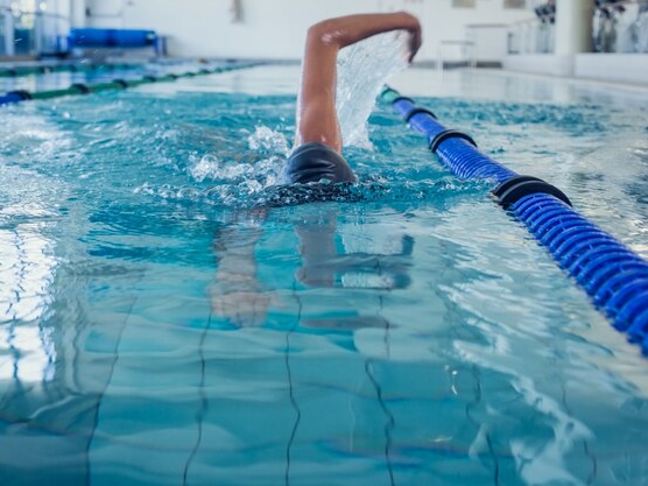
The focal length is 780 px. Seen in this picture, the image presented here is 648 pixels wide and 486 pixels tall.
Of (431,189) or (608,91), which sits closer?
(431,189)

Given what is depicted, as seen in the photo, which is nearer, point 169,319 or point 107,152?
point 169,319

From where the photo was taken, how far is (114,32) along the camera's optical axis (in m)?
19.1

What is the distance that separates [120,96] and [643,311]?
715cm

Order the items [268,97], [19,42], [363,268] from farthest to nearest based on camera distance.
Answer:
[19,42] → [268,97] → [363,268]

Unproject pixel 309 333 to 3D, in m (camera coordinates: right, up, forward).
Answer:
(-0.03, -0.18, 1.53)

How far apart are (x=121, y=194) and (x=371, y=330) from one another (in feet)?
5.22

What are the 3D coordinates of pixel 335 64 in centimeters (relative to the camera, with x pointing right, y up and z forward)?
(5, 73, 320)

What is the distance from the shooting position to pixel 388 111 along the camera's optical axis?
7074 mm

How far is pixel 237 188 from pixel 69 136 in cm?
217

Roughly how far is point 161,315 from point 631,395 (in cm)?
92

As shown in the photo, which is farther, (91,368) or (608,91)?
(608,91)

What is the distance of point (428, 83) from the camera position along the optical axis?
11.9m

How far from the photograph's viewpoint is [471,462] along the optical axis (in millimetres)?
1104

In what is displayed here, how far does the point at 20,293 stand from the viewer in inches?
68.3

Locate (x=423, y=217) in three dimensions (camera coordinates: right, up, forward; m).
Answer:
(0.33, 0.08, 2.55)

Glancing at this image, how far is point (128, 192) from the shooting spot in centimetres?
288

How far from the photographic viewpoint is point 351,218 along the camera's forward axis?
2.49m

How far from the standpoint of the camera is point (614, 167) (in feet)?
12.2

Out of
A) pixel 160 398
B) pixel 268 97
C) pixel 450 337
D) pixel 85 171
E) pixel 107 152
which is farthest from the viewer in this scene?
pixel 268 97

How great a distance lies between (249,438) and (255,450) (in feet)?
0.11

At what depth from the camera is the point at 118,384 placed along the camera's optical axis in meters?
1.30

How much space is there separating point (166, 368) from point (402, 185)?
1.75 m
